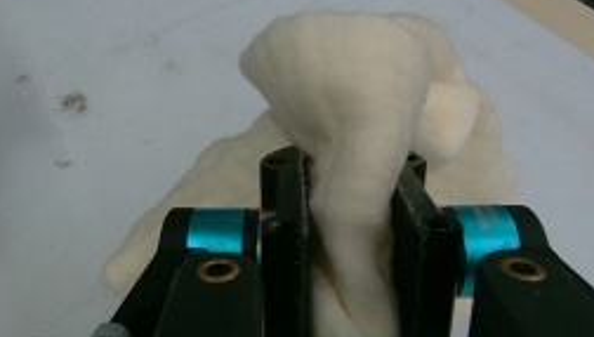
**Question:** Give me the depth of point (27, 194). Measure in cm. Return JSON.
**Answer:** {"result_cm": 30.6}

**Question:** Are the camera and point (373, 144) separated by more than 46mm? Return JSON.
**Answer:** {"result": true}

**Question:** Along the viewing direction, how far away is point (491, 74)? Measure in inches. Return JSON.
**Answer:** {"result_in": 14.5}

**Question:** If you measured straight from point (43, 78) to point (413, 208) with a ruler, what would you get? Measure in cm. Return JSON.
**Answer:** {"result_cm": 36.1}

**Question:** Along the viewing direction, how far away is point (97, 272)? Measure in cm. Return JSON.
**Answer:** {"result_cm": 27.3}

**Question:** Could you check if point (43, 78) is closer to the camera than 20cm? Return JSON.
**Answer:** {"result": false}

